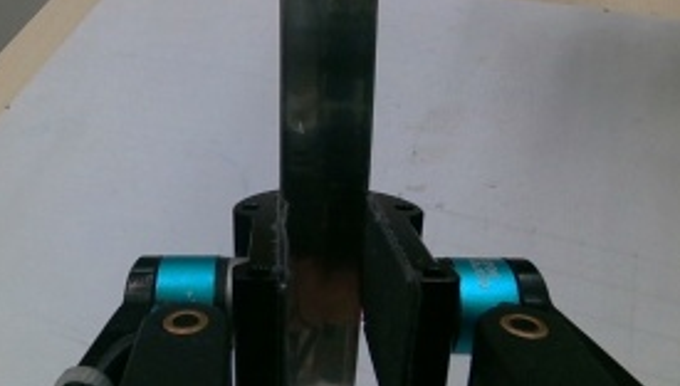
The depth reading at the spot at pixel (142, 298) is 0.072m.
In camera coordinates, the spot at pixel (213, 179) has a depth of 0.321m.
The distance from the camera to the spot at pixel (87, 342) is 0.261m.
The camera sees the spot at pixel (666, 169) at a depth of 0.317m.
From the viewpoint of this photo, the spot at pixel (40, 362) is 0.255m away.
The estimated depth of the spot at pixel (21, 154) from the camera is 0.337m.
